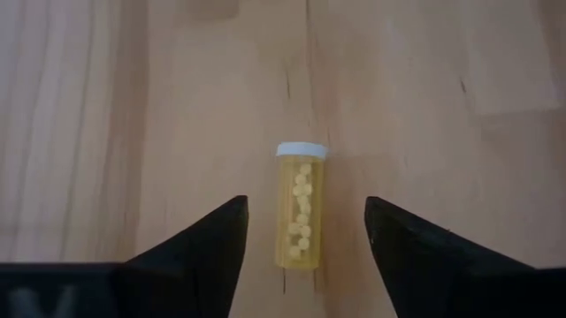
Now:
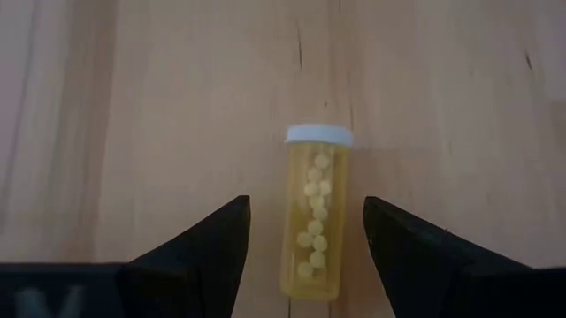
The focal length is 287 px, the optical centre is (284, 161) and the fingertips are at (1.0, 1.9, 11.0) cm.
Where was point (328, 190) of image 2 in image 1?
[310, 191]
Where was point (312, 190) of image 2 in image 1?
[298, 191]
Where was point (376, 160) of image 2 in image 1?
[350, 167]
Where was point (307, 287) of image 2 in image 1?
[296, 262]
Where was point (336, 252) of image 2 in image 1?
[316, 237]
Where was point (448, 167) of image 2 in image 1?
[406, 171]
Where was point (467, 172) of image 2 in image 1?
[421, 175]
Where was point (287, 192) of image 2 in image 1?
[279, 193]
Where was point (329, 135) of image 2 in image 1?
[309, 150]
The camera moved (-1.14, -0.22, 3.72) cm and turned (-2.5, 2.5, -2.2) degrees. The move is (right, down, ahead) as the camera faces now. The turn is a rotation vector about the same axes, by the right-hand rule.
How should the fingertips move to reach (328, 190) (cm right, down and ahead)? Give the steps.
In image 1: (310, 191)
Lens distortion: small
Corrected for the turn = (310, 191) rotated by (2.5, -2.5, 2.2) degrees = (296, 179)
Disparity in x = 296 - 328 = -32 px
Pixels from centre = 296 - 284 = 12 px
Depth = (focal length × move right - pixels from centre × move ahead) / disparity = (287 × (-1.14) - 12 × 3.72) / (-32) = (-327.18 - 44.64) / (-32) = -371.82 / (-32) = 11.6 cm
Right of the camera = (x - centre x) × depth / focal length = (328 - 284) × 11.6 / 287 = 1.8 cm
Down from the camera = (y - centre y) × depth / focal length = (190 - 161) × 11.6 / 287 = 1.2 cm
Offset = (right, down, depth) - fingertips = (1.8, 1.2, 11.6) - (1.0, 1.9, 11.0) = (0.8, -0.7, 0.6) cm
Would the fingertips close on that exact spot? maybe
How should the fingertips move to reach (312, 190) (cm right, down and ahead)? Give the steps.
In image 1: (298, 191)
Lens distortion: small
Corrected for the turn = (298, 191) rotated by (2.5, -2.5, 2.2) degrees = (285, 179)
Disparity in x = 285 - 312 = -27 px
Pixels from centre = 285 - 284 = 1 px
Depth = (focal length × move right - pixels from centre × move ahead) / disparity = (287 × (-1.14) - 1 × 3.72) / (-27) = (-327.18 - 3.72) / (-27) = -330.9 / (-27) = 12.3 cm
Right of the camera = (x - centre x) × depth / focal length = (312 - 284) × 12.3 / 287 = 1.2 cm
Down from the camera = (y - centre y) × depth / focal length = (190 - 161) × 12.3 / 287 = 1.2 cm
Offset = (right, down, depth) - fingertips = (1.2, 1.2, 12.3) - (1.0, 1.9, 11.0) = (0.2, -0.7, 1.3) cm
Would the fingertips close on that exact spot? maybe
